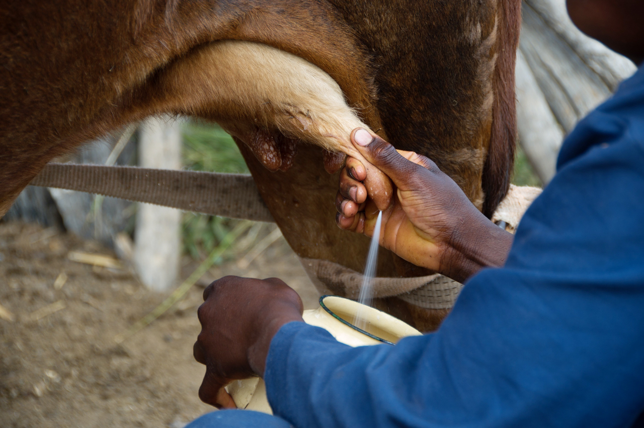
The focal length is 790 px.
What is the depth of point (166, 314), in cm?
195.9
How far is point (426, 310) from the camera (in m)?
1.257
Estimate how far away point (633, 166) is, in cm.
68.0
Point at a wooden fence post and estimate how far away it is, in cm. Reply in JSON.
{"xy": [158, 217], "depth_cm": 204.6}
